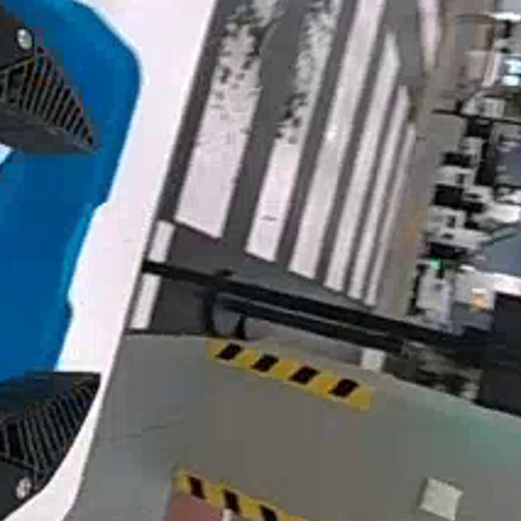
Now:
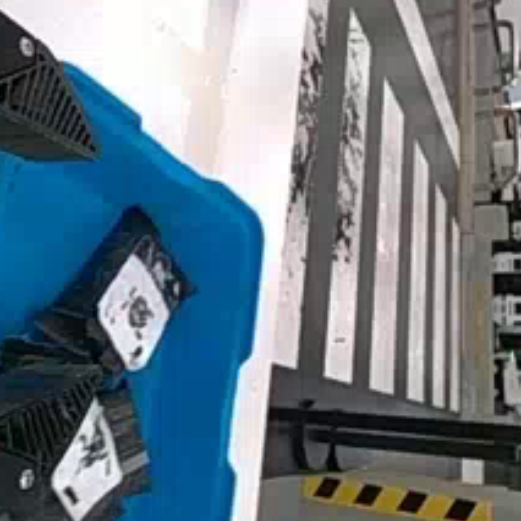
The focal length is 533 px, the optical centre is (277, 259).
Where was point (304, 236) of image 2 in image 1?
[251, 107]
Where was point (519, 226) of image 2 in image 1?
[471, 142]
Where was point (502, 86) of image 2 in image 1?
out of view
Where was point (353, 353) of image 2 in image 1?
[280, 233]
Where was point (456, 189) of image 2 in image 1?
[419, 92]
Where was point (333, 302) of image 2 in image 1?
[270, 180]
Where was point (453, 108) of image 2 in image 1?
[439, 3]
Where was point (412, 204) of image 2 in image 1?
[372, 97]
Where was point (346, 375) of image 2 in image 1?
[268, 253]
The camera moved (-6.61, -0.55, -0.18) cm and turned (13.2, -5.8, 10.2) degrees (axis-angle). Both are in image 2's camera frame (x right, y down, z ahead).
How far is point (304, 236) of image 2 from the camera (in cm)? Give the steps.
In image 1: (251, 107)
Lens distortion: small
Corrected for the turn = (251, 107) rotated by (-13.2, 5.8, -10.2) degrees = (290, 235)
Disparity in x = 290 - 304 = -14 px
Pixels from centre = 290 - 277 = 13 px
Depth = (focal length × move right - pixels from centre × move ahead) / disparity = (533 × (-6.61) - 13 × (-0.18)) / (-14) = (-3523.13 - (-2.34)) / (-14) = -3520.79 / (-14) = 251.5 cm
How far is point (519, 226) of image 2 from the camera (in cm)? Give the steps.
In image 1: (471, 142)
Lens distortion: small
Corrected for the turn = (471, 142) rotated by (-13.2, 5.8, -10.2) degrees = (514, 227)
Disparity in x = 514 - 519 = -5 px, too small to triangulate
Depth by eye ≈ 904.7 cm
